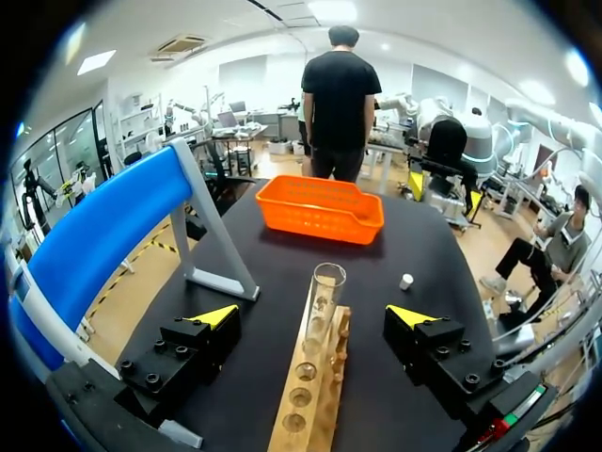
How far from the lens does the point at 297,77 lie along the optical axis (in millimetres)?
3898

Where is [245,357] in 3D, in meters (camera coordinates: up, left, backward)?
(-0.182, 0.097, -0.248)

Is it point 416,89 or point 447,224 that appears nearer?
point 447,224

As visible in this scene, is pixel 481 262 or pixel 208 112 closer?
pixel 481 262

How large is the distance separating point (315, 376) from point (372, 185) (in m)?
2.79

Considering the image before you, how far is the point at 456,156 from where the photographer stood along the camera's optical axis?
0.861 ft

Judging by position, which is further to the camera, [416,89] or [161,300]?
[416,89]

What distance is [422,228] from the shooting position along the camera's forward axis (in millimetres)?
526

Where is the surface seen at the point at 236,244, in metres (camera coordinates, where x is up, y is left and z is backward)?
(-0.020, 0.172, -0.443)

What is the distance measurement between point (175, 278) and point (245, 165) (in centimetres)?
259.7

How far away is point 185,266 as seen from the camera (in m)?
0.32

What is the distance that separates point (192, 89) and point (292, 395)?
6207mm

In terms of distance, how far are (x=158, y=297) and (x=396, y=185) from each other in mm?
2995

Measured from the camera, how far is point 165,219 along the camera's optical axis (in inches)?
72.09

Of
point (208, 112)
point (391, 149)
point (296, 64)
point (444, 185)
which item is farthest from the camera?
point (296, 64)

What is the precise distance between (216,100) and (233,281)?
134.17 inches

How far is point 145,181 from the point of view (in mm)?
142

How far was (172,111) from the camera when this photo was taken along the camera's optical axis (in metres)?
1.71

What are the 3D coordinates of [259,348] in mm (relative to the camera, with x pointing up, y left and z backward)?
(-171, 78, -261)

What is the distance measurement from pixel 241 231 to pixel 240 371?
33.5 cm

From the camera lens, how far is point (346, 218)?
1.355 feet

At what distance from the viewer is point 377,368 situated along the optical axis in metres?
0.24

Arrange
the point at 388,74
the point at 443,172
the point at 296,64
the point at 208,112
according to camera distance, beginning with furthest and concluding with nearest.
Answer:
the point at 296,64
the point at 388,74
the point at 208,112
the point at 443,172
